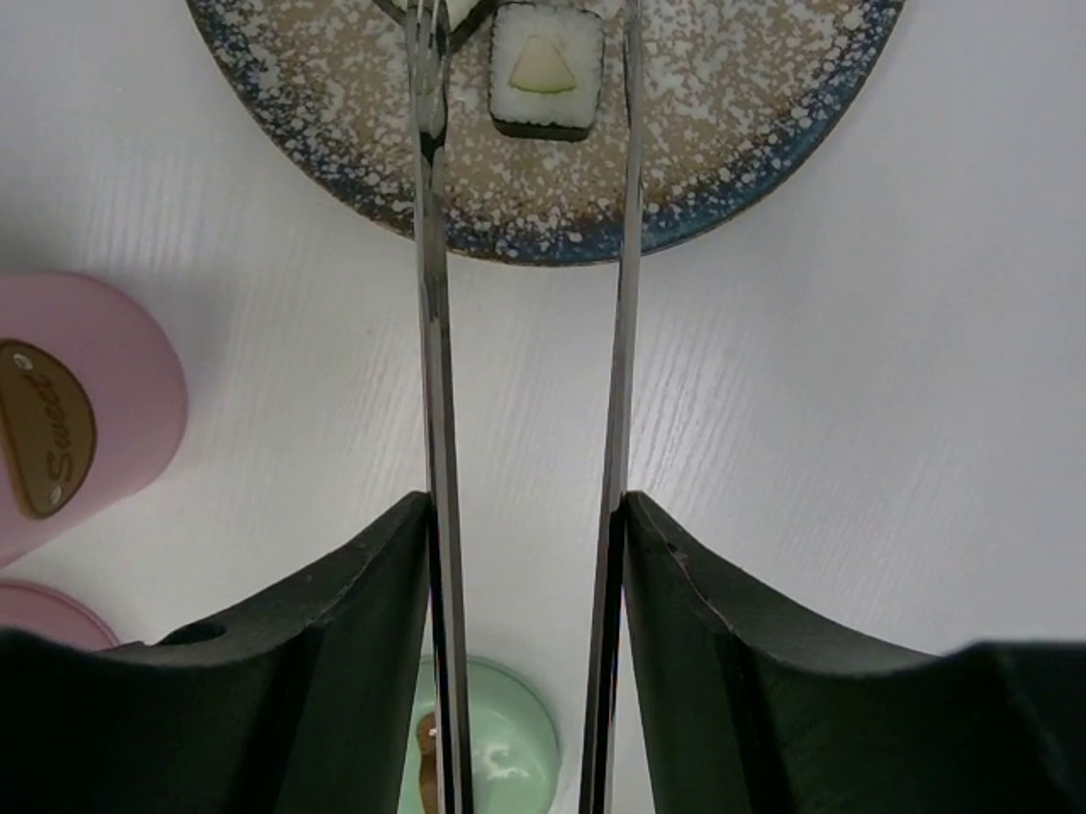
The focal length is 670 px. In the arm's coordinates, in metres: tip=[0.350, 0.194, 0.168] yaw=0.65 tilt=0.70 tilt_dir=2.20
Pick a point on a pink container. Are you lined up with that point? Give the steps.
Pink container: at (92, 380)
Going straight down, the gripper lands at: (525, 400)
Error right in the image ≈ -0.153 m
Error up in the image ≈ 0.016 m
Image right, in the arm's axes = (cos(yaw), sin(yaw)) = (cos(0.65), sin(0.65)) = (0.796, 0.605)
Image up, in the arm's axes = (-sin(yaw), cos(yaw)) = (-0.605, 0.796)
Move = error right · image right + error up · image up = -0.153 · (0.796, 0.605) + 0.016 · (-0.605, 0.796) = (-0.131, -0.080) m
Target = tip + move = (0.350, 0.194) + (-0.131, -0.080) = (0.219, 0.114) m
Distance to move = √((-0.131)² + (-0.080)²) = 0.153 m
Lined up (within 0.02 m)? 0.153 ≥ 0.02, so no
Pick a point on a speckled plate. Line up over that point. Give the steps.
Speckled plate: at (752, 80)
Going straight down, the gripper lands at: (525, 400)
Error right in the image ≈ 0.089 m
Error up in the image ≈ 0.130 m
Image right, in the arm's axes = (cos(yaw), sin(yaw)) = (cos(0.65), sin(0.65)) = (0.796, 0.605)
Image up, in the arm's axes = (-sin(yaw), cos(yaw)) = (-0.605, 0.796)
Move = error right · image right + error up · image up = 0.089 · (0.796, 0.605) + 0.130 · (-0.605, 0.796) = (-0.008, 0.157) m
Target = tip + move = (0.350, 0.194) + (-0.008, 0.157) = (0.342, 0.351) m
Distance to move = √((-0.008)² + 0.157²) = 0.157 m
Lined up before the move (within 0.02 m)? 0.157 ≥ 0.02, so no
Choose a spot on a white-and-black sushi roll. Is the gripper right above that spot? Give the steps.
White-and-black sushi roll: at (545, 46)
Going straight down, the gripper lands at: (525, 400)
Error right in the image ≈ 0.007 m
Error up in the image ≈ 0.133 m
Image right, in the arm's axes = (cos(yaw), sin(yaw)) = (cos(0.65), sin(0.65)) = (0.796, 0.605)
Image up, in the arm's axes = (-sin(yaw), cos(yaw)) = (-0.605, 0.796)
Move = error right · image right + error up · image up = 0.007 · (0.796, 0.605) + 0.133 · (-0.605, 0.796) = (-0.075, 0.110) m
Target = tip + move = (0.350, 0.194) + (-0.075, 0.110) = (0.275, 0.304) m
Distance to move = √((-0.075)² + 0.110²) = 0.133 m
Lined up (within 0.02 m)? 0.133 ≥ 0.02, so no
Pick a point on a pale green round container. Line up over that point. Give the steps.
Pale green round container: at (515, 736)
Going straight down, the gripper lands at: (525, 400)
Error right in the image ≈ -0.005 m
Error up in the image ≈ -0.162 m
Image right, in the arm's axes = (cos(yaw), sin(yaw)) = (cos(0.65), sin(0.65)) = (0.796, 0.605)
Image up, in the arm's axes = (-sin(yaw), cos(yaw)) = (-0.605, 0.796)
Move = error right · image right + error up · image up = -0.005 · (0.796, 0.605) + (-0.162) · (-0.605, 0.796) = (0.094, -0.132) m
Target = tip + move = (0.350, 0.194) + (0.094, -0.132) = (0.444, 0.062) m
Distance to move = √(0.094² + (-0.132)²) = 0.162 m
Lined up before the move (within 0.02 m)? 0.162 ≥ 0.02, so no
